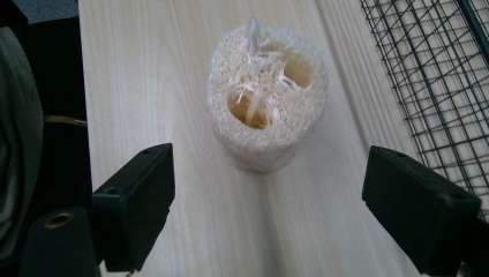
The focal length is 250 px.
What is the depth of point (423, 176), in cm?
7.1
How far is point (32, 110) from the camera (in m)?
0.29
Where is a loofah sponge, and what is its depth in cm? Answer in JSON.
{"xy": [266, 83], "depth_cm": 11.8}
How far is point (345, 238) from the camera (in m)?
0.18
